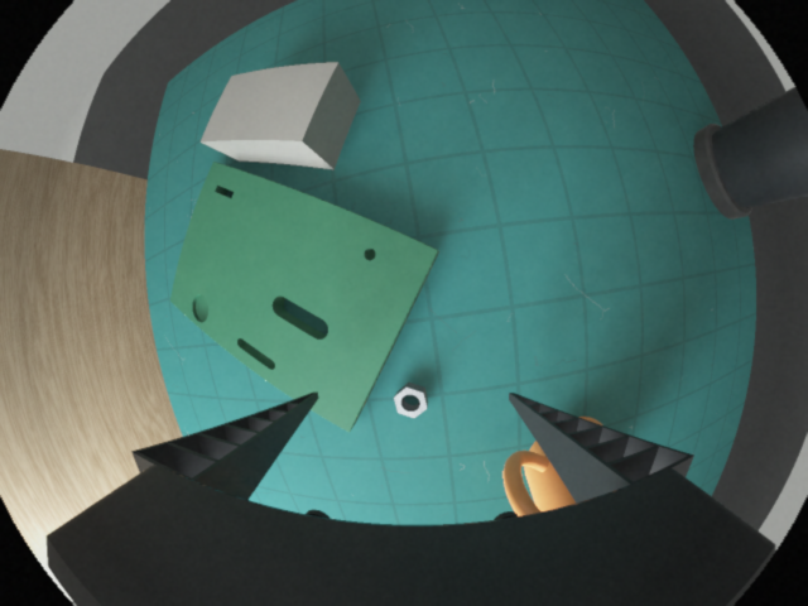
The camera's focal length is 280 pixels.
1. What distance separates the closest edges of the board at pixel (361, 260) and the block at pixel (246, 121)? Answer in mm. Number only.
8
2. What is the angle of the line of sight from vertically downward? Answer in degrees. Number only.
10
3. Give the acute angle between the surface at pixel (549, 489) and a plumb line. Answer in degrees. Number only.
0
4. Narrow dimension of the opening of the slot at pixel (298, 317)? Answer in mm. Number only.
14
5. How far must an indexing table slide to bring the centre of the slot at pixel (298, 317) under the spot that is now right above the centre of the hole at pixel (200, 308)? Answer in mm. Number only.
101
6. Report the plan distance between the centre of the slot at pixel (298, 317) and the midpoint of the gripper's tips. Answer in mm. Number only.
87
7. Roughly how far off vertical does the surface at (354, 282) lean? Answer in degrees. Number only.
90
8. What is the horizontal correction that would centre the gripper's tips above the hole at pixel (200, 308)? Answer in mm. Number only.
183
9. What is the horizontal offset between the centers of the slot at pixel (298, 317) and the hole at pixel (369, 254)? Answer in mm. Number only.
62
